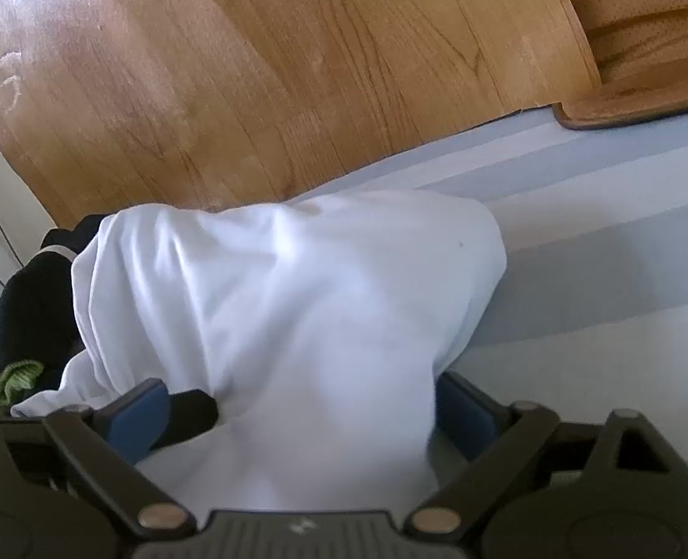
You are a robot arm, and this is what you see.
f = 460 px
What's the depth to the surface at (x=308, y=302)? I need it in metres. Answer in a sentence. Its depth is about 0.132 meters.
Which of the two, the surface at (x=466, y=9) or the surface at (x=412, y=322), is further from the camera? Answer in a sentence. My answer is the surface at (x=466, y=9).
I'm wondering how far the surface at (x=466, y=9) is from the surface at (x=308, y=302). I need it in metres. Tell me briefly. Somewhere around 0.257 meters.
